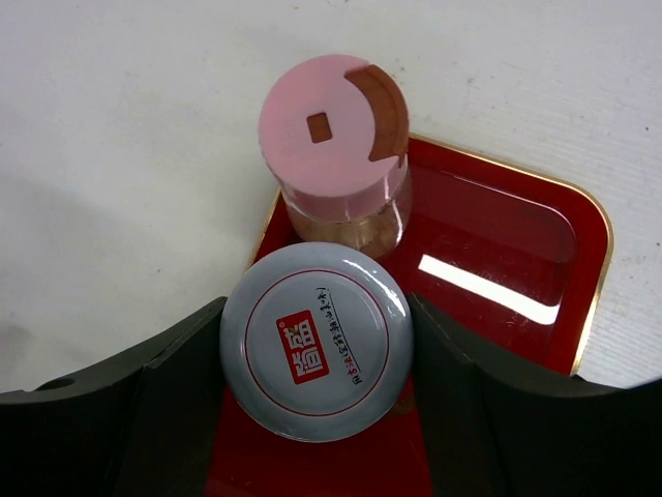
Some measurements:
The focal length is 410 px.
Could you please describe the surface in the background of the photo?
It is a plain, whitish surface.
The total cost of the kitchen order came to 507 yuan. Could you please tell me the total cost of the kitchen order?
507 yuan
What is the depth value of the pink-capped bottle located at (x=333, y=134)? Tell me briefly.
Looks like 0.121 m.
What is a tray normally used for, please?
Holding or carrying items
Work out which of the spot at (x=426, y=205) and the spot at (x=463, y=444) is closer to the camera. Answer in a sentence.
It looks like the spot at (x=463, y=444) is nearer.
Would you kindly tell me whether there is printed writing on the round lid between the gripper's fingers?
Yes, there is printed writing on that lid.
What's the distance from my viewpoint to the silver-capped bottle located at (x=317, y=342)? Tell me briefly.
0.119 m from the camera.
